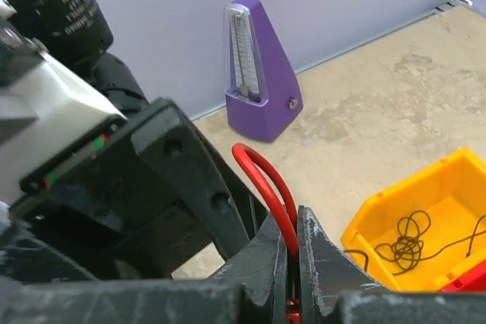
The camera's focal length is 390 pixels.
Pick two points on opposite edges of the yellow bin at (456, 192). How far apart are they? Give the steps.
True size ≈ 11.7 cm
Edge pixels: (410, 177), (468, 269)
Size in pixels = sqrt((468 - 410)^2 + (269 - 177)^2) = 109 px
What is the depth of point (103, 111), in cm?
15.4
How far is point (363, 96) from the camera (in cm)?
66.4
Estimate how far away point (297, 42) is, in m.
0.755
